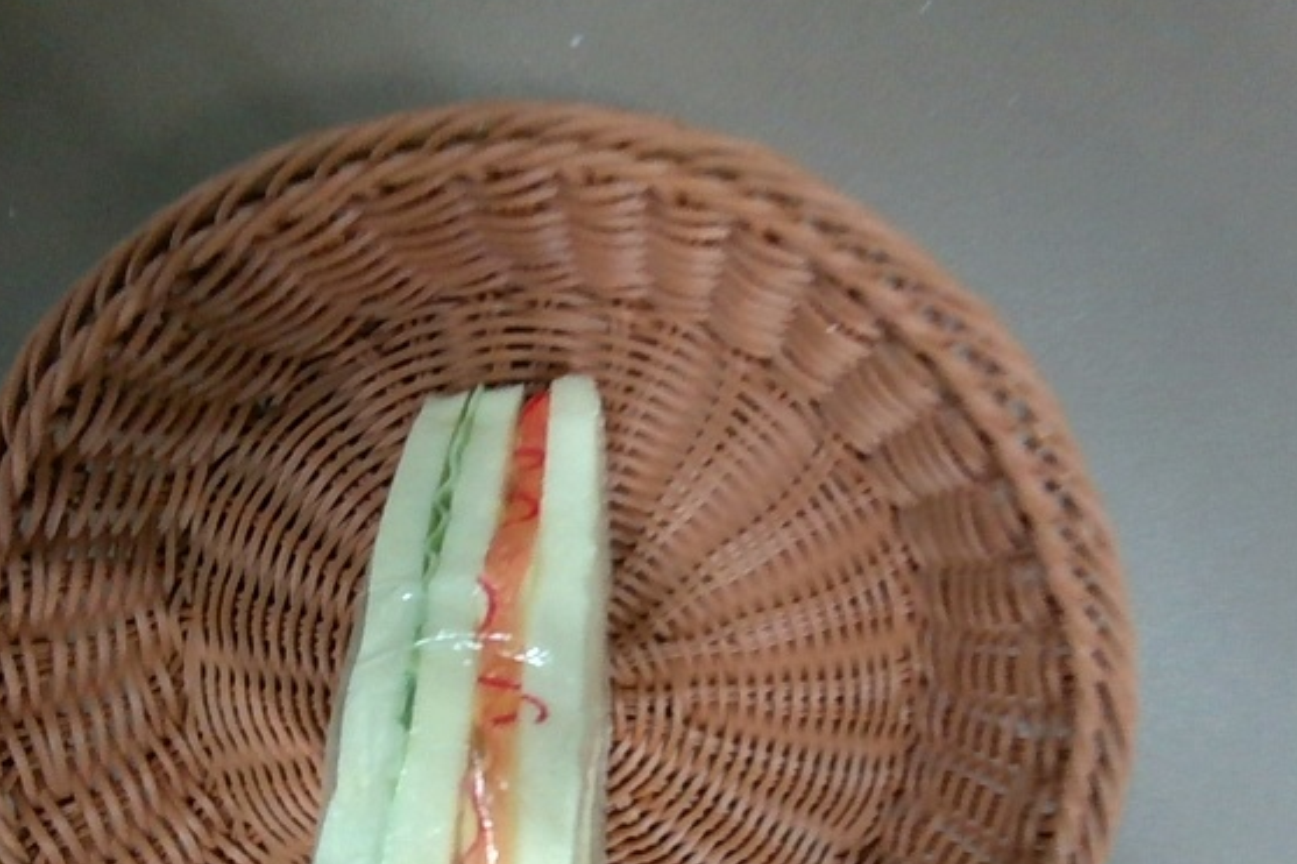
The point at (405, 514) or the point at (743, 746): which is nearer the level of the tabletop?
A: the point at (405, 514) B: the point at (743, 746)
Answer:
B: the point at (743, 746)
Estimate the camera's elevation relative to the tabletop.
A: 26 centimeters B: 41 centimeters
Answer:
A: 26 centimeters
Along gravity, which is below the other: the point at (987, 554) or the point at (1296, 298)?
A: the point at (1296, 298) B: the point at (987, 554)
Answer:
A: the point at (1296, 298)
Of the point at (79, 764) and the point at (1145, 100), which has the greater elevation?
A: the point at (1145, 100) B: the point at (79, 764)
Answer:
B: the point at (79, 764)
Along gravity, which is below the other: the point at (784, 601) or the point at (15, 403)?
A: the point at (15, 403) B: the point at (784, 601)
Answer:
B: the point at (784, 601)
